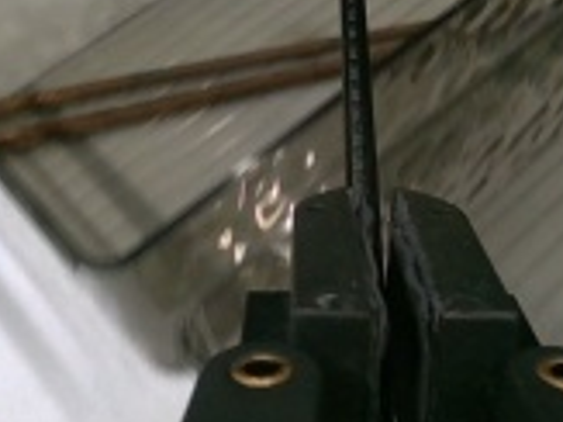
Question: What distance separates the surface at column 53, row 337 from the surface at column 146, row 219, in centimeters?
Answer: 5.3 centimeters.

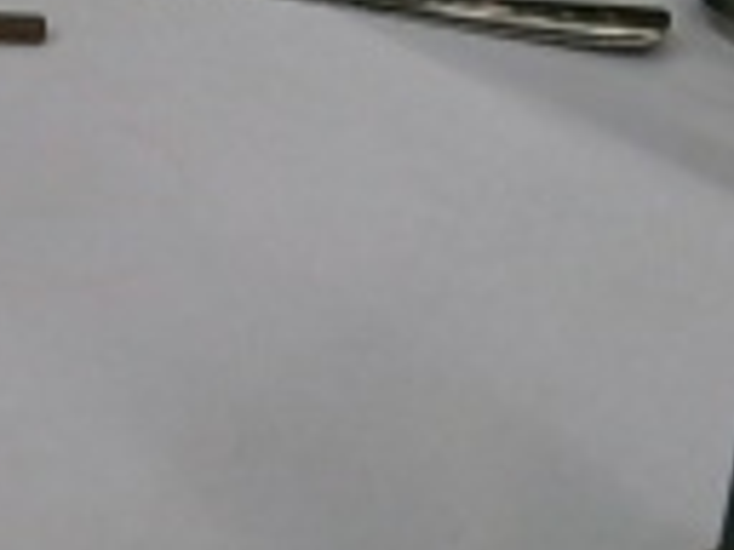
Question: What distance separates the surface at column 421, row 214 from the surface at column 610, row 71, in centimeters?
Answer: 4.6 centimeters.

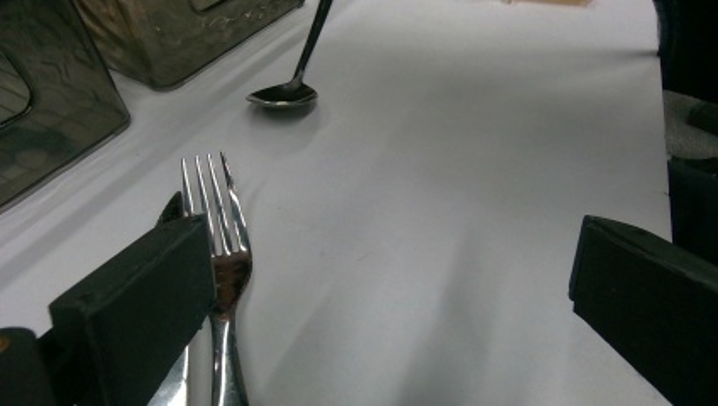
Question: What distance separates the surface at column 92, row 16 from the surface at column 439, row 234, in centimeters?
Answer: 20.7 centimeters.

